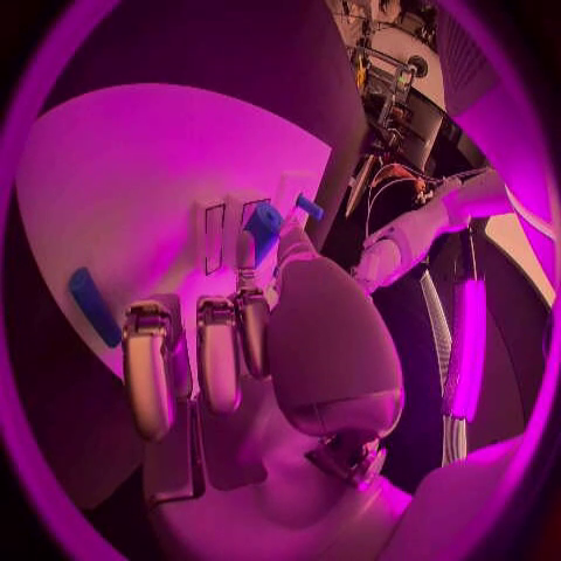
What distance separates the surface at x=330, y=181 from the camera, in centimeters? Approx. 36.0 centimeters.
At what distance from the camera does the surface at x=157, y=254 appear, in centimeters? Approx. 9.7 centimeters.
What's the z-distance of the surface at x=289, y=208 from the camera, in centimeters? Approx. 23.0 centimeters.
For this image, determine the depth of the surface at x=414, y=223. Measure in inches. Approx. 12.3 inches.
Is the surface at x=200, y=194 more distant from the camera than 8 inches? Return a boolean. False
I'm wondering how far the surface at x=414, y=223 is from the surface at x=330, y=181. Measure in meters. Approx. 0.243 meters.
